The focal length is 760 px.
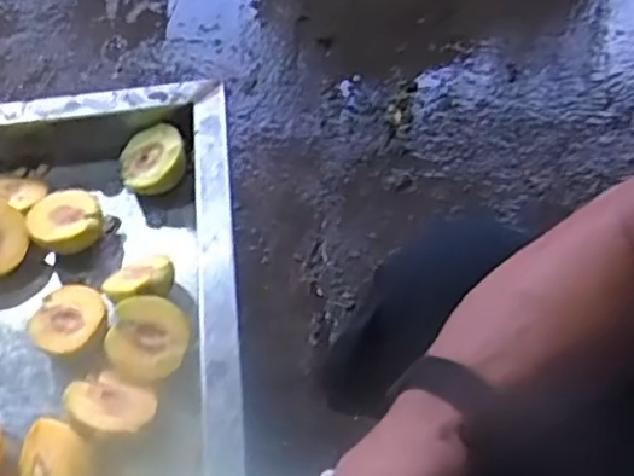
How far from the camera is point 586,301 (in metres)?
0.382

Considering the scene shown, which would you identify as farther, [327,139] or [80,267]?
[327,139]

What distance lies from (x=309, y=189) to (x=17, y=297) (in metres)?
0.638

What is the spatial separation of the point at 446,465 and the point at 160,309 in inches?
10.00

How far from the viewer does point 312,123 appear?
1237 mm

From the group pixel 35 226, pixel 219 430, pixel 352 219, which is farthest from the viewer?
pixel 352 219

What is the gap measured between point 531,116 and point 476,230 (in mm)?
227

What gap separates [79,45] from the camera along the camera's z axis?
144.0 centimetres

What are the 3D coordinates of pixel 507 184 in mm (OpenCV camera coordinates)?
(282, -80, 1150)

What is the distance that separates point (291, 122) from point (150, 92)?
618 mm

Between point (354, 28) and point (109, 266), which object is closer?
point (109, 266)

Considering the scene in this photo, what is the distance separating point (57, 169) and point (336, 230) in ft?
1.730

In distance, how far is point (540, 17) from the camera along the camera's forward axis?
1.626 meters

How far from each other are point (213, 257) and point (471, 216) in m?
0.673

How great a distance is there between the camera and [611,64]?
1254 millimetres

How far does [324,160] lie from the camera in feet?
3.944

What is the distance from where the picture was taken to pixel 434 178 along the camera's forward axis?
45.66 inches

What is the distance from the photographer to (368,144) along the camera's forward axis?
4.014 ft

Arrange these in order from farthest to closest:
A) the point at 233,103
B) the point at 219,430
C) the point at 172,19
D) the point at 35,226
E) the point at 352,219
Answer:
1. the point at 172,19
2. the point at 233,103
3. the point at 352,219
4. the point at 35,226
5. the point at 219,430

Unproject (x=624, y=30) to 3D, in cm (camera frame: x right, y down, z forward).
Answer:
(50.6, -34.2, 129.6)

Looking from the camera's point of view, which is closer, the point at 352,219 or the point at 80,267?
the point at 80,267

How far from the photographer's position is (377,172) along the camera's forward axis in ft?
3.830

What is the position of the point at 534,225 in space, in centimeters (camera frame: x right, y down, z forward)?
(31.4, -1.9, 113.0)
